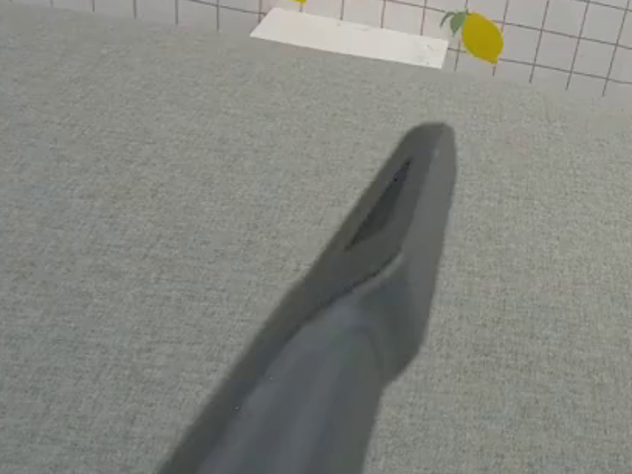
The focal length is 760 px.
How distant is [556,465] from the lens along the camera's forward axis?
233mm

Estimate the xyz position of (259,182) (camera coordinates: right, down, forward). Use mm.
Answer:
(-22, -24, 336)

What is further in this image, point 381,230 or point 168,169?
point 168,169

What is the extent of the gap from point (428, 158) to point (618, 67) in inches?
35.07

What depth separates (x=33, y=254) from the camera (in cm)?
30.5

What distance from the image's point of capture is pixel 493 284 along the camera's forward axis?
0.945ft

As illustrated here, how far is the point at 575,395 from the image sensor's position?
250mm

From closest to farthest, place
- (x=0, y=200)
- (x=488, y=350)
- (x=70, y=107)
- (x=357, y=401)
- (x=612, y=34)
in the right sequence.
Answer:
(x=357, y=401), (x=488, y=350), (x=0, y=200), (x=70, y=107), (x=612, y=34)

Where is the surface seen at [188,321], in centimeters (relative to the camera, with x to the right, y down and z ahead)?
(-3.9, 2.6, 27.9)

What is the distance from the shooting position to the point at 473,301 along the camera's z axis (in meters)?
0.28

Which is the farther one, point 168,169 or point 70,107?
point 70,107

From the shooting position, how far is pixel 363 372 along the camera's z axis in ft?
0.28

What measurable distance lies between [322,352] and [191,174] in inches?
10.53

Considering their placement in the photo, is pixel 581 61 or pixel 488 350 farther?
pixel 581 61

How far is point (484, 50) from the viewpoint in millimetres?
926

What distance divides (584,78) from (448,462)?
0.77 meters

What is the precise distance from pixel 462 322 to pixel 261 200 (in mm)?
99

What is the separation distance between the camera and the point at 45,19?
463 millimetres

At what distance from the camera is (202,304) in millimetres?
284

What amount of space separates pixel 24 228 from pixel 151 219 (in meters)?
0.04

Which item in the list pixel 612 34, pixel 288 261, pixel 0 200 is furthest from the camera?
pixel 612 34

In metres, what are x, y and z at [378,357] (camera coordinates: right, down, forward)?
(0.007, 0.013, 0.086)

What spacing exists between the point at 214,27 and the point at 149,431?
811mm
